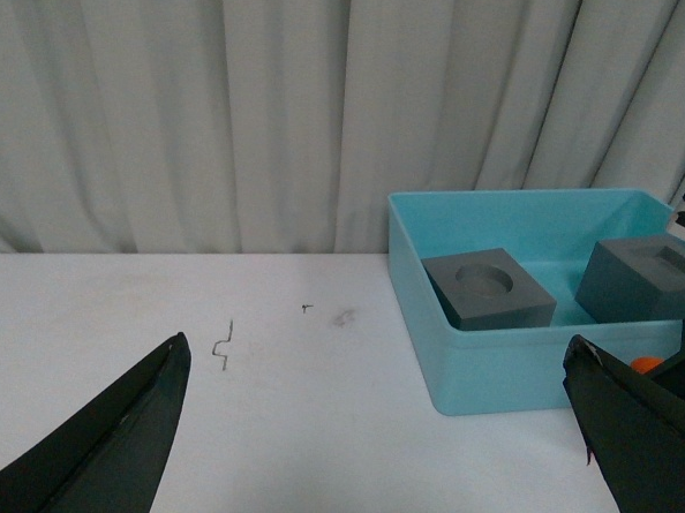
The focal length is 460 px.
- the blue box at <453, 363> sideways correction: Right: 9 cm.
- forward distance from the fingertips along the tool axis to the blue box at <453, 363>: 18 cm.
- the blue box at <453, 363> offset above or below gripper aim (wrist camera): Down: 19 cm.
